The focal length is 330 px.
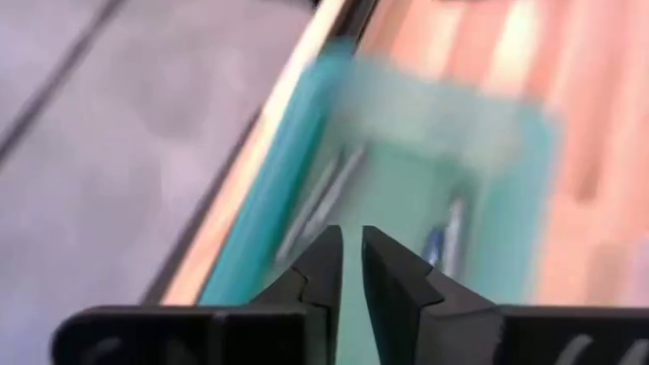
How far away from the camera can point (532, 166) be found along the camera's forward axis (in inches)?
6.24

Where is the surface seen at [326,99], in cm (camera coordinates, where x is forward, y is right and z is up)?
(21.7, -0.1, 5.6)

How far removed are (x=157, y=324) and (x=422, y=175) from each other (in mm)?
204

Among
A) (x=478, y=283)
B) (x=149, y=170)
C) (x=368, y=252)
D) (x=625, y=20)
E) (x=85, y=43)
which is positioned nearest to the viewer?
(x=368, y=252)

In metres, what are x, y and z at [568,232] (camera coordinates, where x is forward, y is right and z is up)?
(0.203, 0.151, -0.030)

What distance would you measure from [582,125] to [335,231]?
0.223m

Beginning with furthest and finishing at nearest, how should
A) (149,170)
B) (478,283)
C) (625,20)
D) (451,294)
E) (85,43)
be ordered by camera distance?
(85,43), (149,170), (625,20), (478,283), (451,294)

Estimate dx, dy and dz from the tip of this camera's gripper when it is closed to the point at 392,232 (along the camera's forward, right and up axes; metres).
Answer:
(0.101, 0.032, -0.011)

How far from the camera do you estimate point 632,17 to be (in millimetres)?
248

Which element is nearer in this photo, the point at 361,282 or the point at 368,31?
the point at 361,282

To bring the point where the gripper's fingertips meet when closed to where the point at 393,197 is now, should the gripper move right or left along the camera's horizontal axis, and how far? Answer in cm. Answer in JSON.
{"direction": "right", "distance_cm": 3.4}

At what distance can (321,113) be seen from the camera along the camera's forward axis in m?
0.225

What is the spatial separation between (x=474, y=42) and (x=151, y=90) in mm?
1046

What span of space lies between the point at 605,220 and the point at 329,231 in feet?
0.667

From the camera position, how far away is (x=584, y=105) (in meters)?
0.229

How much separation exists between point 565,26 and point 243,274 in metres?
0.295

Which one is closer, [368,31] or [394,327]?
[394,327]

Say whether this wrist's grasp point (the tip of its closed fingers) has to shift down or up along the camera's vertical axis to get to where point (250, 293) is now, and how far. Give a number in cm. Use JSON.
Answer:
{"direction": "down", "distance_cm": 4.8}

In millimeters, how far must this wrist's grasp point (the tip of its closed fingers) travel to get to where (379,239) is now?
20

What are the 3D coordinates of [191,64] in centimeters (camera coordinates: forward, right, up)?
(105.6, -43.9, 39.1)

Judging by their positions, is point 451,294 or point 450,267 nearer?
point 451,294

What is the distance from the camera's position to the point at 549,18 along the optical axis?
25.4cm

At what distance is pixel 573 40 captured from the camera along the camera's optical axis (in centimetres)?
24.7

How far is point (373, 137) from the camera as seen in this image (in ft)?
0.757

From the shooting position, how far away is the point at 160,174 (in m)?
0.933

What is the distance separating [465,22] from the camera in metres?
0.260

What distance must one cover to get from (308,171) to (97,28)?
4.198ft
